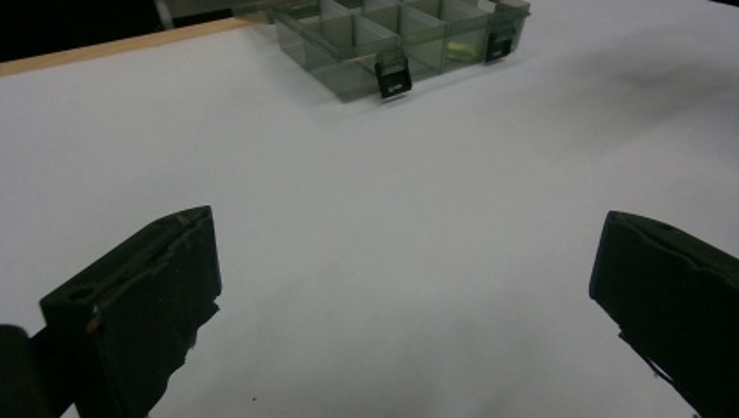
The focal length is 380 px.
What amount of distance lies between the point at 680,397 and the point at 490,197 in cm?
12.0

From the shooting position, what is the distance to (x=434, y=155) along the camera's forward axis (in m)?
0.247

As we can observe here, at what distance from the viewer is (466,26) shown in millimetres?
306

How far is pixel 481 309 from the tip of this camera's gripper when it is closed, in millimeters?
78

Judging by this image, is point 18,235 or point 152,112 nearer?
point 18,235

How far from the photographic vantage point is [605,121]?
27.8cm

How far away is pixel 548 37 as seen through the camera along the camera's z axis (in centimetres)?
38.4

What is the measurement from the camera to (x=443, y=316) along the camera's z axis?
6.57 inches

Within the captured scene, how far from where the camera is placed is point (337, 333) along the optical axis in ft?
0.529

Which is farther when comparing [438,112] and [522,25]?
[522,25]

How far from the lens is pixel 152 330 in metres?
0.064

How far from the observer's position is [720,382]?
2.47 inches

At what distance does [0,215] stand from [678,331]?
11.66 inches

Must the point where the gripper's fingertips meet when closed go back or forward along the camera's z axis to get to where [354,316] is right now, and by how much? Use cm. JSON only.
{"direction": "forward", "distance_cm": 5.3}

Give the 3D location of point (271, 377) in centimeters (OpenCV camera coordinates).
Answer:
(-3.9, 6.6, 14.8)

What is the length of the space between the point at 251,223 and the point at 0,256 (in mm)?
123

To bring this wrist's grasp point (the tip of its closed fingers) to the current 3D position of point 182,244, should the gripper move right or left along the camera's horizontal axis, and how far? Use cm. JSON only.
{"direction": "left", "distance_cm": 4.6}

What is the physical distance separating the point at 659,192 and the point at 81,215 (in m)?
0.334

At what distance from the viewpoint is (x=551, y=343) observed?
157 mm

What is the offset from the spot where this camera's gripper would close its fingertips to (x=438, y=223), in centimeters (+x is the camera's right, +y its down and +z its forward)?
(2.8, 0.0, 9.2)

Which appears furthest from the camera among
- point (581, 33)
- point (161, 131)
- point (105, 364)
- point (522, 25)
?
point (581, 33)

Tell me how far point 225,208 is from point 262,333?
82 millimetres

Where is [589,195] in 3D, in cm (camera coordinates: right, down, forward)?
(13.0, -0.8, 22.2)

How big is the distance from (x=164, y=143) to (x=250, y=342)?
0.540 feet

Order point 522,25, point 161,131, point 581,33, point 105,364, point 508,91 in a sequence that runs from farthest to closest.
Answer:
point 581,33 → point 522,25 → point 508,91 → point 161,131 → point 105,364

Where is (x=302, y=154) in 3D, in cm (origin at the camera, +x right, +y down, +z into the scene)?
(-4.4, -3.6, 24.7)
